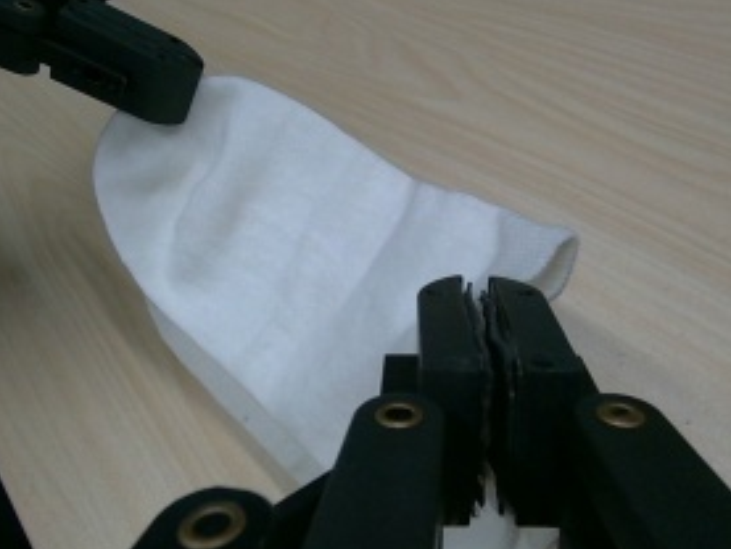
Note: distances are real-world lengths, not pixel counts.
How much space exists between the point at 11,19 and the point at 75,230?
128 mm

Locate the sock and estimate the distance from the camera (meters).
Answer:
[275, 249], 0.177 meters

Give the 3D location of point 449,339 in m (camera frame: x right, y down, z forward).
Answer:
(0.012, 0.009, 0.081)

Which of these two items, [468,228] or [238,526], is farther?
[468,228]

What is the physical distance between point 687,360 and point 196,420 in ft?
0.53

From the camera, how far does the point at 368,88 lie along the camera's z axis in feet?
0.97

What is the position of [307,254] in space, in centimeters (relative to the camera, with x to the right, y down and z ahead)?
(-1.6, -0.6, 17.1)

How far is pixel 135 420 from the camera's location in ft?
0.68

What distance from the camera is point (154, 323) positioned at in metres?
0.23

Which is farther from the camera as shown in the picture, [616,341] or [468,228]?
[616,341]

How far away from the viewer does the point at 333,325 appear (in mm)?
151

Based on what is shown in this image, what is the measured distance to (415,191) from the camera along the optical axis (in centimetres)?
16.0

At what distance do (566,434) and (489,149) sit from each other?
7.60 inches

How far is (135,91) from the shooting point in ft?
0.62

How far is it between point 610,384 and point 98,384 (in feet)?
0.59

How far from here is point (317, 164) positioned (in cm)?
17.9

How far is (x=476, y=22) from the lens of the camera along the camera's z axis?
0.31 metres

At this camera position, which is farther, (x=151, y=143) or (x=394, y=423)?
(x=151, y=143)
